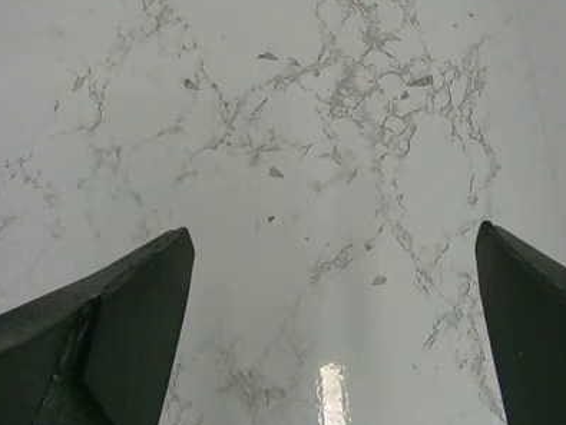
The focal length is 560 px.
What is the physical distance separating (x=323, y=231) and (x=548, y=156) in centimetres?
21.3

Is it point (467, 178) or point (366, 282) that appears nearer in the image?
point (366, 282)

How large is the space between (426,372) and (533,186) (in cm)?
17.8

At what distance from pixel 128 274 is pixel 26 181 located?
10.90 inches

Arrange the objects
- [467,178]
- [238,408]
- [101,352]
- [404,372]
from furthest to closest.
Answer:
[467,178] → [404,372] → [238,408] → [101,352]

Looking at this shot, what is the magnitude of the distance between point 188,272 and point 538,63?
43.6 cm

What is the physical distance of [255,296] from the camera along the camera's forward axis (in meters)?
0.370

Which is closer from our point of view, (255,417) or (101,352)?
(101,352)

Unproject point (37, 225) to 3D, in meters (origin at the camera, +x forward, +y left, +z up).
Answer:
(0.352, 0.146, -0.007)

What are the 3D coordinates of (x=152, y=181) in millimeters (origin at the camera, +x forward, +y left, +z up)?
(374, 84, 21)

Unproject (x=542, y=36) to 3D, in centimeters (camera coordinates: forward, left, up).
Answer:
(48.6, -23.9, 16.2)

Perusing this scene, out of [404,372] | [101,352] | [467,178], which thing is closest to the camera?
[101,352]

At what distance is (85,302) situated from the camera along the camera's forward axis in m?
0.098

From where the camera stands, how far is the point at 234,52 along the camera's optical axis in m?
0.410

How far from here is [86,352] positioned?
3.64 inches

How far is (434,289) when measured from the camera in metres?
0.399

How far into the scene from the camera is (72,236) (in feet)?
1.162

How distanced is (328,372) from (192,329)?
0.091 metres

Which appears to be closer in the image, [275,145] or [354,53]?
[275,145]

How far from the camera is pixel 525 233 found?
1.401 ft

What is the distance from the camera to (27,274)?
344mm

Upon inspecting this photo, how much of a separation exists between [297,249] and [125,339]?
278mm

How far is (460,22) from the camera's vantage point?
0.467 meters
